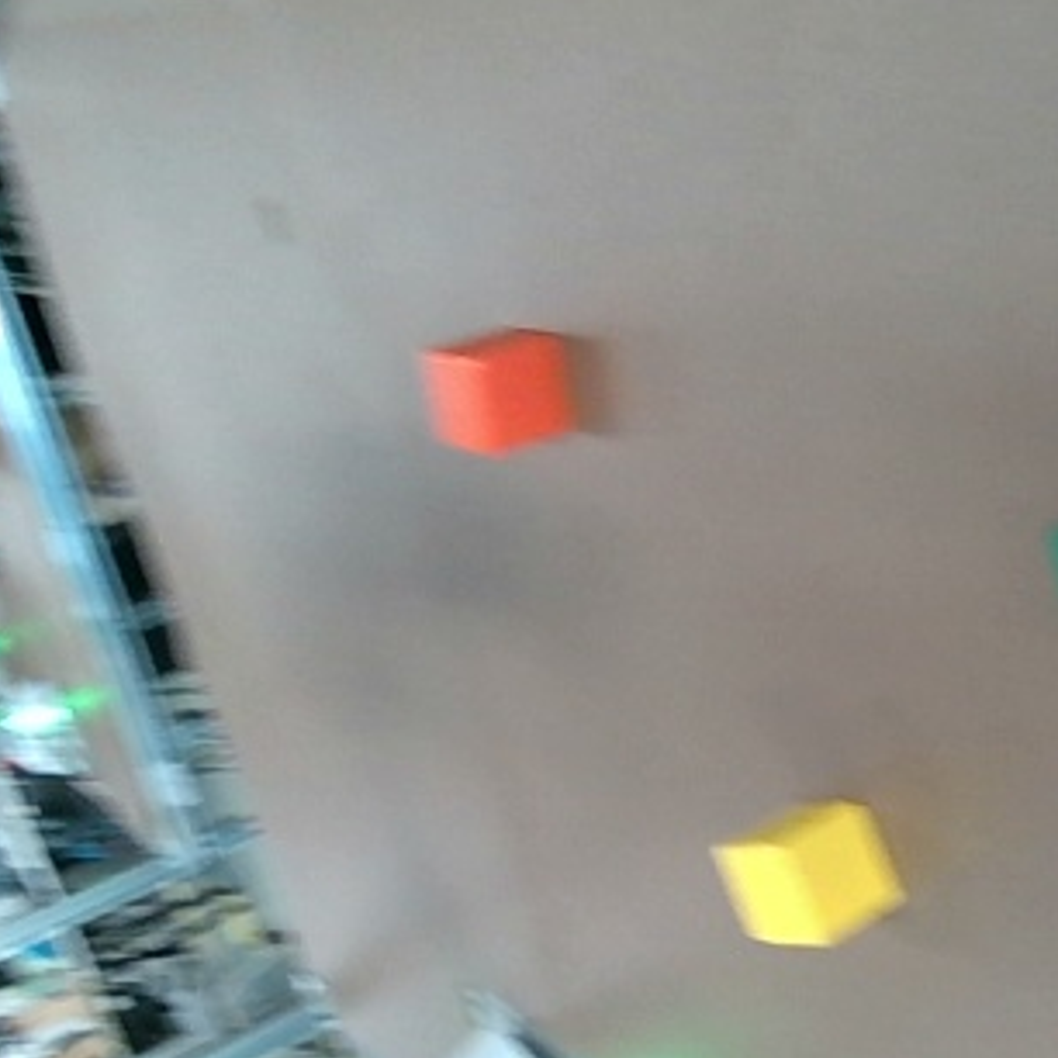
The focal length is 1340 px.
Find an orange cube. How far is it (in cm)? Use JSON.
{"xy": [499, 388], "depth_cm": 64.9}
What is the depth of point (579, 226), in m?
0.609
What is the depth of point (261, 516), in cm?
116.3
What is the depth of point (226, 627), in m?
1.412
